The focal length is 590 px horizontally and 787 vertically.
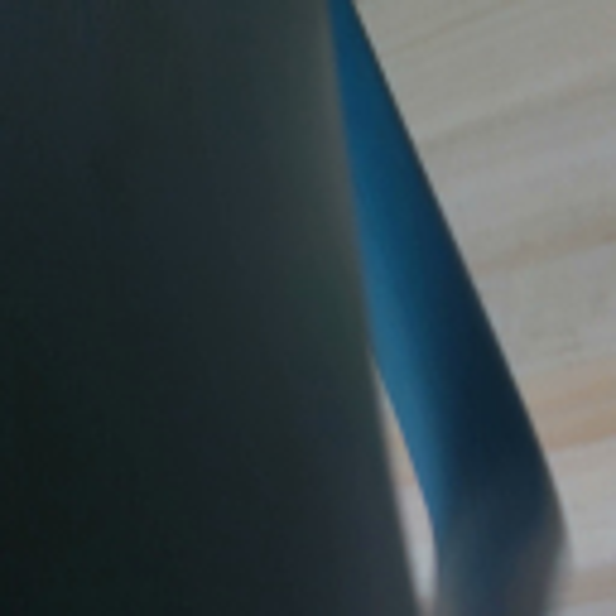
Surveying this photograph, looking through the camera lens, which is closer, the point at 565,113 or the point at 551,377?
the point at 565,113

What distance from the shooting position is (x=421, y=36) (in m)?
0.121

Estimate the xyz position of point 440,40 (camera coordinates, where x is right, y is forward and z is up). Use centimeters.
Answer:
(2.7, 12.2, 4.1)

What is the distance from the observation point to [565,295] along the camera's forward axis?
163 millimetres

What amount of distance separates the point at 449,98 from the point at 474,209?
2.5 cm

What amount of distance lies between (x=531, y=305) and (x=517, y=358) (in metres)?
0.016

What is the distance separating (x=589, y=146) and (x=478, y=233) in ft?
0.093

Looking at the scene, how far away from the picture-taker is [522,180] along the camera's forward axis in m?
0.142

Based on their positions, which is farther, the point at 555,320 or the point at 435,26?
the point at 555,320

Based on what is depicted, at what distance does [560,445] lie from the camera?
202 millimetres

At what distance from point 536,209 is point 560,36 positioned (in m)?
0.034

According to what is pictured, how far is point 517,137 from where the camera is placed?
0.135 m

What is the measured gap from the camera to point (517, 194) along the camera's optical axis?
14.4cm

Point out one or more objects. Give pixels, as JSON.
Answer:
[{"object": "blue cup", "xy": [449, 363]}]

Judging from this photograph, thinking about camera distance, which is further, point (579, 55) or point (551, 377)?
point (551, 377)

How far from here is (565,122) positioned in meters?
0.134

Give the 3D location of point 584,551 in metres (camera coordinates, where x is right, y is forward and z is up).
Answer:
(0.111, 0.242, -0.074)

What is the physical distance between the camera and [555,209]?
0.482 ft
